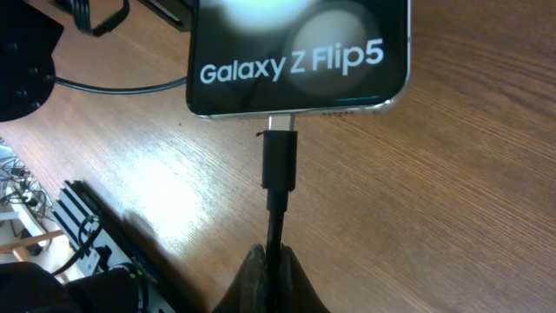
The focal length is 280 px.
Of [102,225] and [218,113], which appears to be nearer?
[218,113]

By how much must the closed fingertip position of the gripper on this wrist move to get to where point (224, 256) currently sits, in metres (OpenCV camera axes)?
(-0.056, 0.077, 0.215)

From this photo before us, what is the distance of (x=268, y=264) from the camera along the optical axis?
8.3cm

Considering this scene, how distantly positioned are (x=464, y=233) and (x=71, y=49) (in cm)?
60.3

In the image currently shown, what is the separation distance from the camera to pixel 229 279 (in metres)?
0.305

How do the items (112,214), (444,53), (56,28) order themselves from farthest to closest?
(112,214) > (444,53) > (56,28)

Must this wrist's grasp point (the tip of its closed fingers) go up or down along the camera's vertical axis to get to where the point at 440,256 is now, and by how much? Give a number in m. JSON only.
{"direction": "down", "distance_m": 0.047}

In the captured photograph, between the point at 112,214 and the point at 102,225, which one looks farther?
the point at 112,214

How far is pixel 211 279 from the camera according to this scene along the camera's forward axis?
314mm

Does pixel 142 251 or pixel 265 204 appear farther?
pixel 142 251

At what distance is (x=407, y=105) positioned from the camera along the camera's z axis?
0.812 ft

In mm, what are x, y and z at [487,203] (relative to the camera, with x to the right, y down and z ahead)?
(165, 38, 218)

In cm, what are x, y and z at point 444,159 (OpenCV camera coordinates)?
(14.0, 0.3, 23.2)

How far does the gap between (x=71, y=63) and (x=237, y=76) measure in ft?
1.696

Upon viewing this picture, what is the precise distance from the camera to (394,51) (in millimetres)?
72

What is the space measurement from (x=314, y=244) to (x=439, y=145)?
0.462ft

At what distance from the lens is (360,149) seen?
0.261m

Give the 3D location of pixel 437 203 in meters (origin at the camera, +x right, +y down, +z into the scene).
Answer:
(0.134, 0.040, 0.232)

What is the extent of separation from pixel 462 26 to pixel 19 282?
0.420 metres

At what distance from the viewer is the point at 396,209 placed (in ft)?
0.800

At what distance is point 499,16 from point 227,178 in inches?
11.32

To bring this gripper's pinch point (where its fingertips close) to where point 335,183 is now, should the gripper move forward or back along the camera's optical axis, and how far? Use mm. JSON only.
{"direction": "forward", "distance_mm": 173}

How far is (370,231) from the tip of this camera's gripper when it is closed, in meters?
0.180

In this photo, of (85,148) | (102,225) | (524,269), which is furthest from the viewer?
(85,148)

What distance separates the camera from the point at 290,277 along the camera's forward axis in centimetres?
6.9

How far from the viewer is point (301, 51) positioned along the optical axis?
3.27 inches

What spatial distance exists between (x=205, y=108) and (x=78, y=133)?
0.450 m
